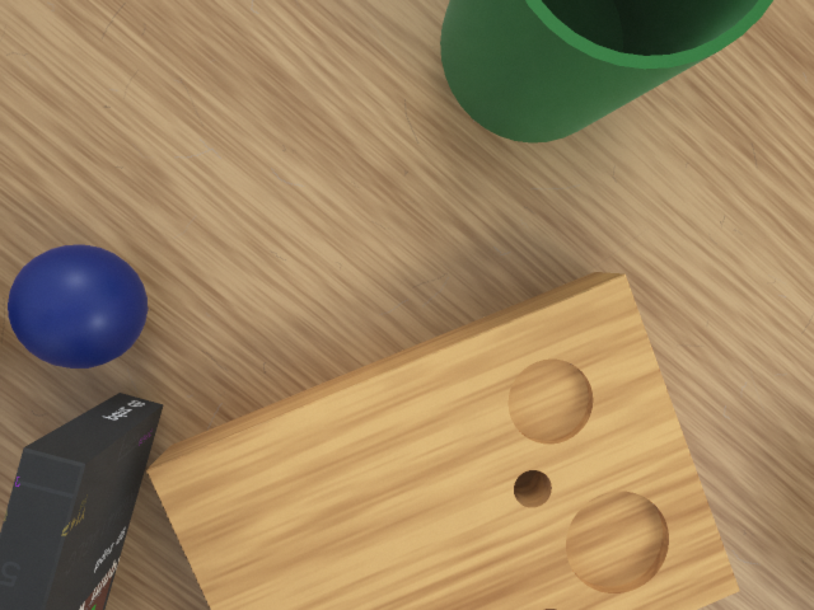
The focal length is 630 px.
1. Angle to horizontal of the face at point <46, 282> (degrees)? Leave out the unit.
26
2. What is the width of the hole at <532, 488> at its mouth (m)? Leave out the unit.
0.014
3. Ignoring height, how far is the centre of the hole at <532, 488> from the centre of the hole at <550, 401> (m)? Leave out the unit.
0.032
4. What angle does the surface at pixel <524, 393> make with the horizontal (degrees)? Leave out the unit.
0
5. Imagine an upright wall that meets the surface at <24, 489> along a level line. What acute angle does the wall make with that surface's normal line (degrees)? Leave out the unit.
0
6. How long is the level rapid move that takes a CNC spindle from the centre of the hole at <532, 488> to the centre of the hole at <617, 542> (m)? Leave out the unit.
0.038
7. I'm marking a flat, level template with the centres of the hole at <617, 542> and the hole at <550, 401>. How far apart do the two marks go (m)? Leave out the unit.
0.059
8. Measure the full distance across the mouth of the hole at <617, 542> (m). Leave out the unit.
0.039
